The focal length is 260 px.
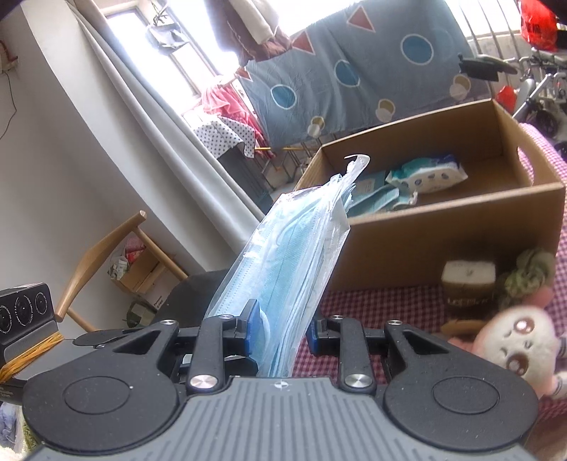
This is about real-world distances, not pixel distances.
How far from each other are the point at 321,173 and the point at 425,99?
143.3cm

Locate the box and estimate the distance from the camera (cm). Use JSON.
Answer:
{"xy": [443, 231], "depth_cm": 22.3}

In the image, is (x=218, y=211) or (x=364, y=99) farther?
(x=364, y=99)

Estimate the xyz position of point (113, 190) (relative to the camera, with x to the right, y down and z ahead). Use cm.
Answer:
(-87.5, -26.1, 115.7)

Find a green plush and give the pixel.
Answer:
[528,273]

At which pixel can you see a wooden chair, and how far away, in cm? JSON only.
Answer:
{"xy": [106, 241], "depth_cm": 69.8}

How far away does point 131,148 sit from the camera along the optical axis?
1.026 metres

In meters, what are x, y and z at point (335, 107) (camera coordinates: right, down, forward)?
(0.373, -0.936, 1.677)

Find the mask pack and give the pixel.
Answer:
(294, 255)

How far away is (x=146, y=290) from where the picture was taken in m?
1.178

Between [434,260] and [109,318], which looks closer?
[434,260]

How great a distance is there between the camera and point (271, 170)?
7.232 ft

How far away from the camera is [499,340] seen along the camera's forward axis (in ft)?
0.447

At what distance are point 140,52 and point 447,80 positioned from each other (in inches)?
86.69

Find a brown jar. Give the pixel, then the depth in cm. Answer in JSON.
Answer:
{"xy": [468, 287], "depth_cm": 19.8}

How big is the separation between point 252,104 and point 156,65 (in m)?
0.994

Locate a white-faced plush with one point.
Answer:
(514,340)

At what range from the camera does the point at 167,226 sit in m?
1.175

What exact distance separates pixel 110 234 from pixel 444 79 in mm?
1881

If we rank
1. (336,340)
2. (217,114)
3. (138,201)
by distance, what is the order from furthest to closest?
(217,114) > (138,201) > (336,340)

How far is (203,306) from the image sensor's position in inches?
24.78

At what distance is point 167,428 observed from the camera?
1.59 inches

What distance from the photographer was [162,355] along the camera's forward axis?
0.222 ft
